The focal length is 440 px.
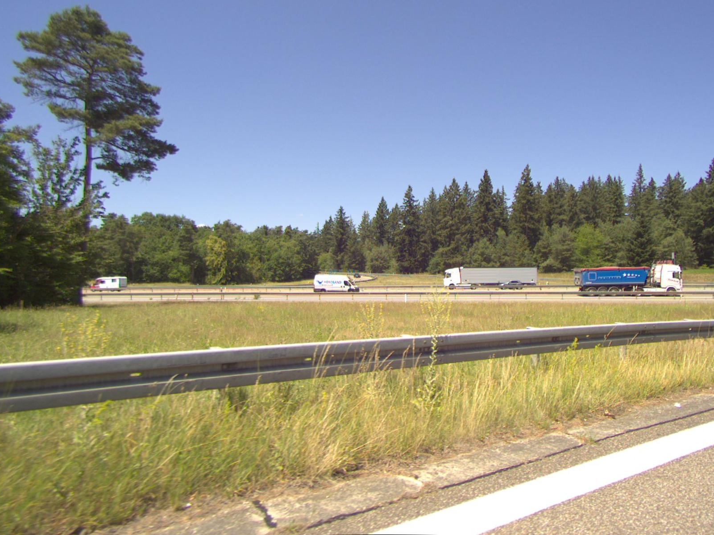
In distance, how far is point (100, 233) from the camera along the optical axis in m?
27.2

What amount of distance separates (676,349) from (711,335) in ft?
5.86

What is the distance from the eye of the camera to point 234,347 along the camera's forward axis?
26.5 ft

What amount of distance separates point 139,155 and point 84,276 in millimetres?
8833

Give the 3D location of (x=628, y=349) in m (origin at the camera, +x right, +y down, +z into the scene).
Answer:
(4.26, 1.24, 6.61)

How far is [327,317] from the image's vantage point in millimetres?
14378

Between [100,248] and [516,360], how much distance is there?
32923mm

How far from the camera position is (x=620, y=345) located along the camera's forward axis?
6582 mm

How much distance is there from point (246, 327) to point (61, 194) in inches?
902

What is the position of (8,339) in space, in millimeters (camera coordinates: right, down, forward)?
(-6322, 1269, 8423)

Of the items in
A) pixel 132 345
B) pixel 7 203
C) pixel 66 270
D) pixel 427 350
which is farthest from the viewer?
pixel 66 270

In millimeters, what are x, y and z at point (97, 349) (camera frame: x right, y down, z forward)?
(-4298, 1323, 7613)

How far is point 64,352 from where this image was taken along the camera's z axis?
7.09 meters

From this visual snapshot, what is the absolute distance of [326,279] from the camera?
62.6 meters

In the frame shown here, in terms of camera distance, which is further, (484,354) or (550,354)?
(550,354)

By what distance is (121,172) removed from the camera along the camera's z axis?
2841 cm

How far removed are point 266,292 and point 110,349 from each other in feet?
182

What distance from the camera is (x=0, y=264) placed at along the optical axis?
1943cm

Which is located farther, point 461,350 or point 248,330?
point 248,330

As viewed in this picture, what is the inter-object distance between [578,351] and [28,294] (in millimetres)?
22362

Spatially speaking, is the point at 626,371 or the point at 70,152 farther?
the point at 70,152

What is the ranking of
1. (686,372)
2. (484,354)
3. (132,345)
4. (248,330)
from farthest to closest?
1. (248,330)
2. (132,345)
3. (686,372)
4. (484,354)

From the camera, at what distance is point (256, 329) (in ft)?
31.2
